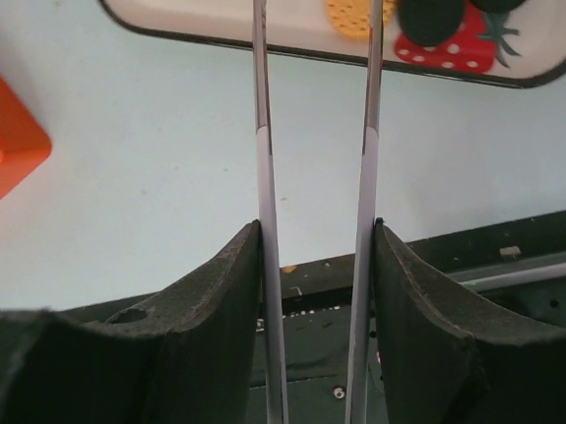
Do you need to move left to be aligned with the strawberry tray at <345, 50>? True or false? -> False
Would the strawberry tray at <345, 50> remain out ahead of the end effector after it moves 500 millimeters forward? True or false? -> False
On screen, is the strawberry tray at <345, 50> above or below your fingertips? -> Above
